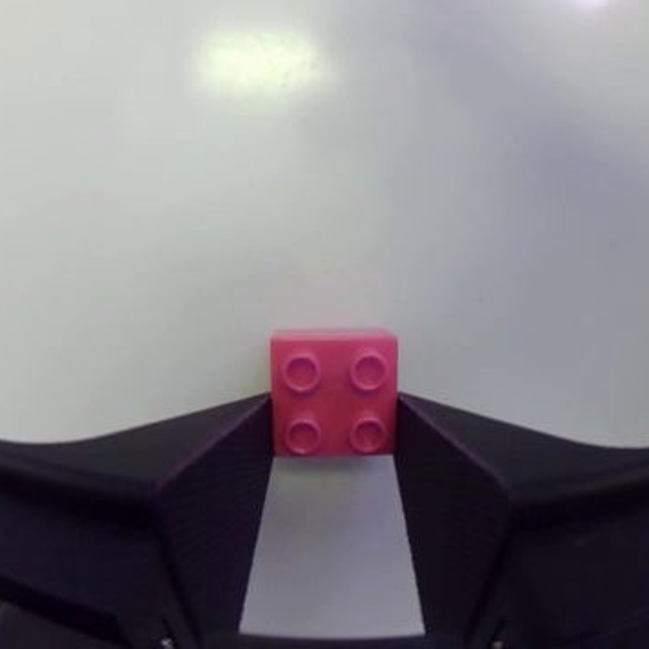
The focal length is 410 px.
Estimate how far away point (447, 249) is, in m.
0.123
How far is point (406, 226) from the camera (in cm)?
12.1
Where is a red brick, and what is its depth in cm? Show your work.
Location: (336, 392)
Endpoints: (271, 393), (395, 393)
Apparent size = 395 - 271 = 124 px
Real size ≈ 3.1 cm
Depth = focal length * real size / apparent size = 410 * 3.1 / 124 = 10.2 cm
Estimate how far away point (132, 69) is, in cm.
10.7
